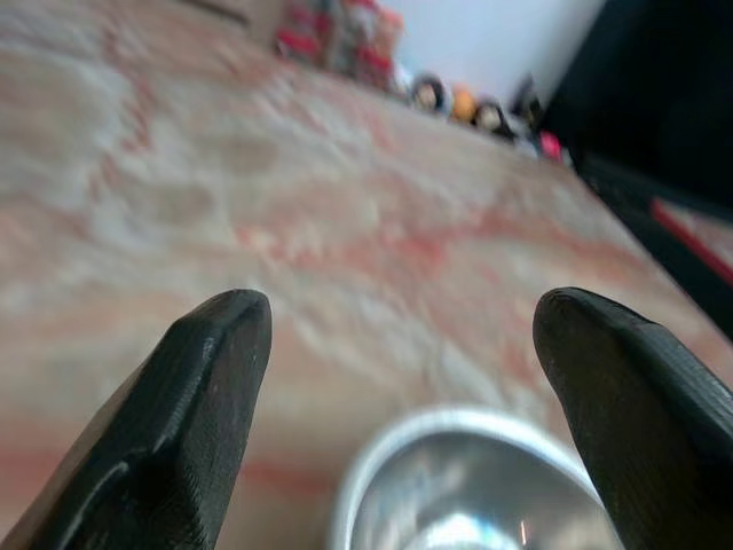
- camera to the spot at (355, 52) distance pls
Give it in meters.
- Close to 1.350 meters.
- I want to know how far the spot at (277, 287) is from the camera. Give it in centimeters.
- Its depth is about 27.7 centimeters.
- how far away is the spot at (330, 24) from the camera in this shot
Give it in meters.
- About 1.284 meters.
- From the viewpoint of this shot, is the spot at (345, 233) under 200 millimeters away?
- no
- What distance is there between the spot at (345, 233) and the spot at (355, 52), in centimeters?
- They're about 116.7 centimeters apart.
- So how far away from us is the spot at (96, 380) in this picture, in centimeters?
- It's about 18.9 centimeters away.
